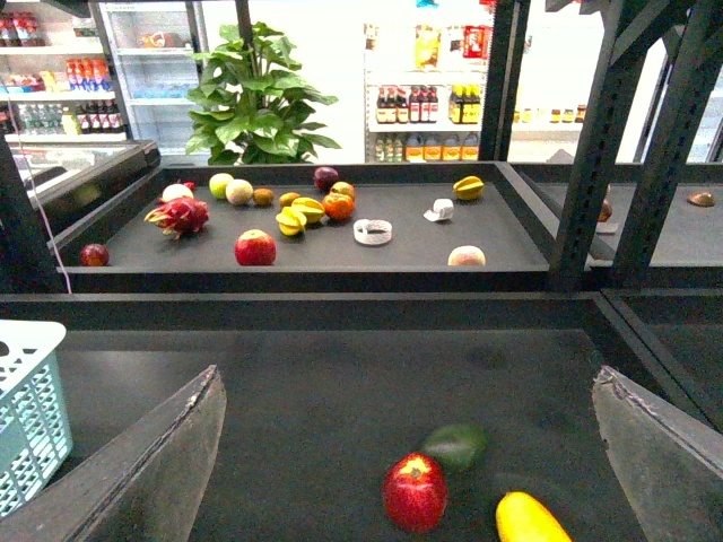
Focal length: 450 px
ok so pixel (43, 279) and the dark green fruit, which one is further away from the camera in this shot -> Pixel (43, 279).
